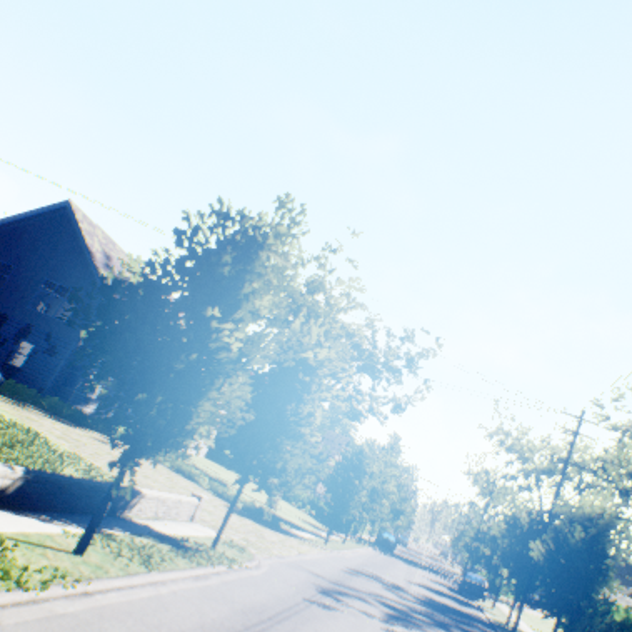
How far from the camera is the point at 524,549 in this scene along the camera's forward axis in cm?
2637

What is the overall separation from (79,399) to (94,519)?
2482 cm

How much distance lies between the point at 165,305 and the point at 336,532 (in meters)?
40.0

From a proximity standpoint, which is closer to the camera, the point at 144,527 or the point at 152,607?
the point at 152,607

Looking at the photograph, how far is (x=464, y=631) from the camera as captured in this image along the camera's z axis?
1888 centimetres

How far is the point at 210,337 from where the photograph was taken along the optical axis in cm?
1043

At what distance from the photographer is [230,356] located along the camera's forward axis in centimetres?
1060

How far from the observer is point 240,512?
2764 centimetres

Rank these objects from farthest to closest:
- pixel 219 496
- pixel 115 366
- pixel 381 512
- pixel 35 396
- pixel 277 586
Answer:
pixel 381 512 → pixel 35 396 → pixel 219 496 → pixel 277 586 → pixel 115 366

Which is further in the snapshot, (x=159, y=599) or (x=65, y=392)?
(x=65, y=392)

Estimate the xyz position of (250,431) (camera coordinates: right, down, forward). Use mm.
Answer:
(-1655, 3184, 14651)

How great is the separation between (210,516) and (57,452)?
242 inches

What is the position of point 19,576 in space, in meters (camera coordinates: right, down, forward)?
(-3.92, 3.55, 7.60)

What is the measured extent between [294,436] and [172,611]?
22.2 feet

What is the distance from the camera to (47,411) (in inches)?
1235

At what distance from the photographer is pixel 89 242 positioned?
3521 cm

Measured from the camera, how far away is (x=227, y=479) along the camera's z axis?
40.4 meters

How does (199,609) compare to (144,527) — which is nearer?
(199,609)

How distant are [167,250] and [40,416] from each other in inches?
728

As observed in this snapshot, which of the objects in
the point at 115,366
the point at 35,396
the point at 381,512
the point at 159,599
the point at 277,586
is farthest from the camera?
the point at 381,512

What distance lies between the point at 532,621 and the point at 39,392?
122 feet

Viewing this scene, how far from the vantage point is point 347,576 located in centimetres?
2119

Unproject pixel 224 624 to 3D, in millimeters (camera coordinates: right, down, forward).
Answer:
(-1545, 5386, 9143)
